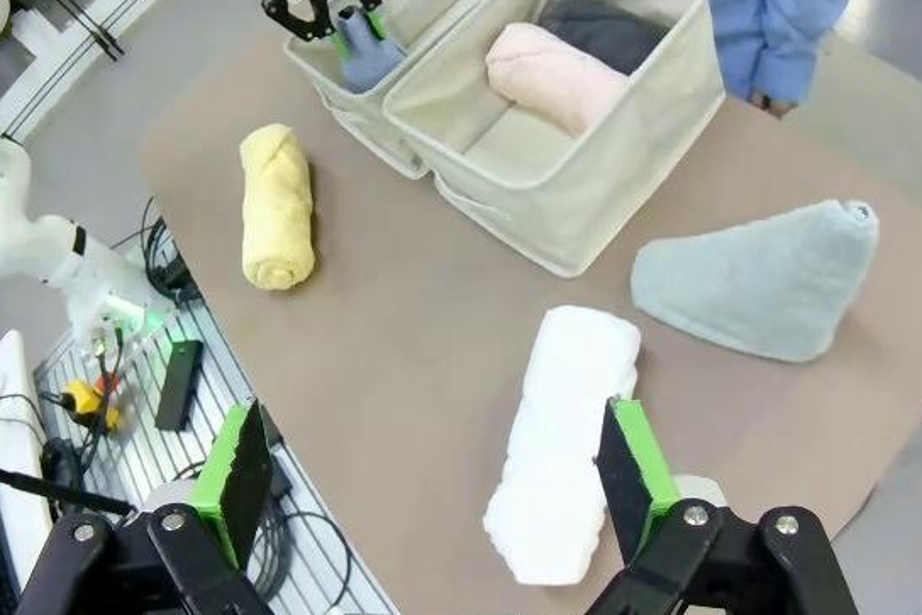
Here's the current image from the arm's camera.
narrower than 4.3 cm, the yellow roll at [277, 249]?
no

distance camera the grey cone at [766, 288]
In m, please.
~0.378 m

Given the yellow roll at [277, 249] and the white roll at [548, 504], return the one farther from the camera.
the yellow roll

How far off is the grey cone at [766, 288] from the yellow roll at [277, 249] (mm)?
~489 mm

